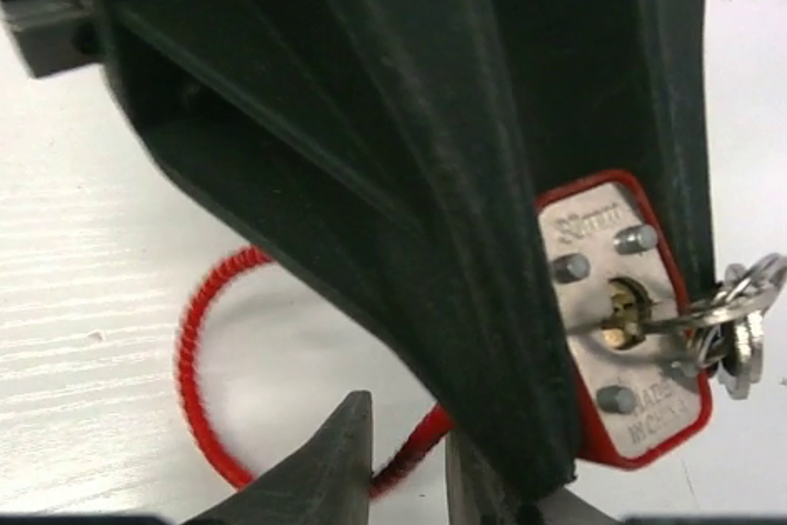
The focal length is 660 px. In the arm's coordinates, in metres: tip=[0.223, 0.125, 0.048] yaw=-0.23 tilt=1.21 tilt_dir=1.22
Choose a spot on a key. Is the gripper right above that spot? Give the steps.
Key: pixel (706, 325)
Going straight down, the gripper lands at: (408, 412)
Gap right in the image ≈ 0.008 m
Gap up in the image ≈ -0.005 m (as if seen from straight overhead; perspective puts the point's pixel above the landing spot)
Image right, in the arm's axes = (cos(yaw), sin(yaw)) = (cos(-0.23), sin(-0.23)) = (0.974, -0.228)
Image up, in the arm's axes = (-sin(yaw), cos(yaw)) = (0.228, 0.974)
Move = gap right × image right + gap up × image up = 0.008 × (0.974, -0.228) + (-0.005) × (0.228, 0.974) = (0.007, -0.007) m
Target = tip + move = (0.223, 0.125) + (0.007, -0.007) = (0.230, 0.118) m
Length of the move = √(0.007² + (-0.007)²) = 0.010 m
Lined up (within 0.02 m)? 0.010 < 0.02, so yes
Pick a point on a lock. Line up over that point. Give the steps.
Lock: pixel (631, 342)
Going straight down, the gripper lands at: (408, 412)
Gap right in the image ≈ 0.002 m
Gap up in the image ≈ -0.006 m (as if seen from straight overhead; perspective puts the point's pixel above the landing spot)
Image right, in the arm's axes = (cos(yaw), sin(yaw)) = (cos(-0.23), sin(-0.23)) = (0.974, -0.228)
Image up, in the arm's axes = (-sin(yaw), cos(yaw)) = (0.228, 0.974)
Move = gap right × image right + gap up × image up = 0.002 × (0.974, -0.228) + (-0.006) × (0.228, 0.974) = (0.001, -0.006) m
Target = tip + move = (0.223, 0.125) + (0.001, -0.006) = (0.224, 0.119) m
Length of the move = √(0.001² + (-0.006)²) = 0.006 m
Lined up to begin with (within 0.02 m)? 0.006 < 0.02, so yes
